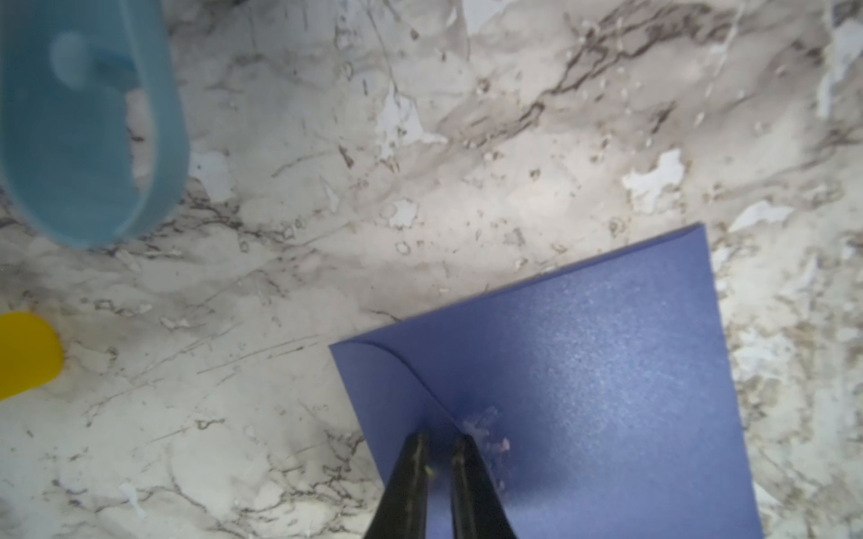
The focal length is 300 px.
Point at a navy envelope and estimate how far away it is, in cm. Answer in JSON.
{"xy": [584, 374], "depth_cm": 9.1}
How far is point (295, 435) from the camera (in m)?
0.107
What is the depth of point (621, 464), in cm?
9.6
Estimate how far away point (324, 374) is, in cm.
10.1
